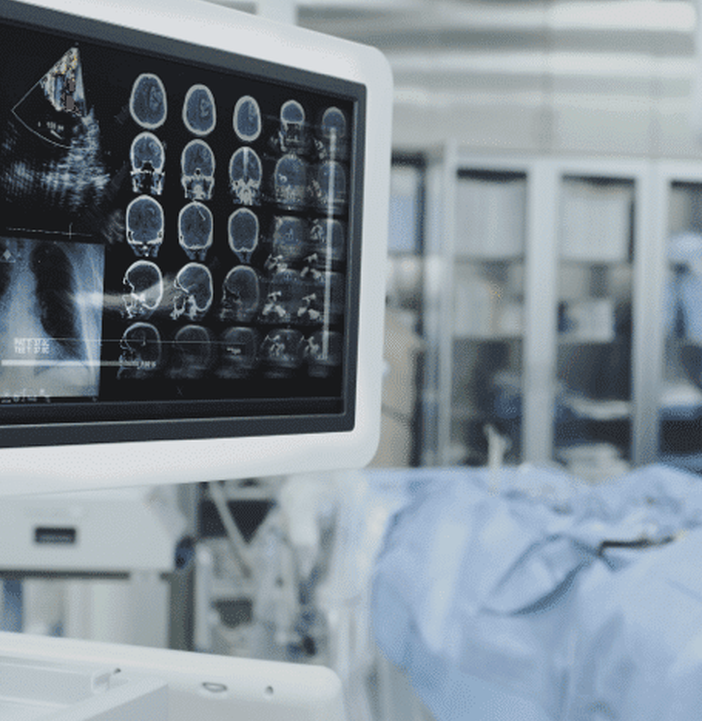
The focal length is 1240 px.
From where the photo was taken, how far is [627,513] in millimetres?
2812

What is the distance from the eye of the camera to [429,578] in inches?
107

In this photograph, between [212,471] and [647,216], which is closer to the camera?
[212,471]

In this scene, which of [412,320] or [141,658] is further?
[412,320]

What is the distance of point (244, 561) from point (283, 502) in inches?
68.7

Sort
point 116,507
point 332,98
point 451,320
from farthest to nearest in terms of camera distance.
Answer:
point 451,320, point 116,507, point 332,98

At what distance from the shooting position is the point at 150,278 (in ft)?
2.72

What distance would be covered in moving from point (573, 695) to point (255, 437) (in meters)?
1.41

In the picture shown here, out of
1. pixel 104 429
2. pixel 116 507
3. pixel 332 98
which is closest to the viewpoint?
pixel 104 429

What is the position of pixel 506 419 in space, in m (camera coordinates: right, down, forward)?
(0.64, 0.24, 5.08)

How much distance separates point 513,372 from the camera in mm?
5060

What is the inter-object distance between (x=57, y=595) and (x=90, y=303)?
248 cm

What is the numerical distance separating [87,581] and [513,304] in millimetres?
2898

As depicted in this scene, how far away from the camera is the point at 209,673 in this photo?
3.21 ft

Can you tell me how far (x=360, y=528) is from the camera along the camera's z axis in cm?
298

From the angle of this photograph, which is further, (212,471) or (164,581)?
(164,581)

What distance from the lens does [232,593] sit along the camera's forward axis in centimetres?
451

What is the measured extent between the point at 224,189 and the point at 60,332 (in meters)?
0.17

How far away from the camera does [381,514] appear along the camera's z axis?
9.94 ft

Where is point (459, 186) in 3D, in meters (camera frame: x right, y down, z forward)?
(0.43, -0.70, 4.97)

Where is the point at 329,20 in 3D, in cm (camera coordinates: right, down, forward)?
(-9, -134, 486)

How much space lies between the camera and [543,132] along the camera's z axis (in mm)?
5154

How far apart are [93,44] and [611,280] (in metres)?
4.53
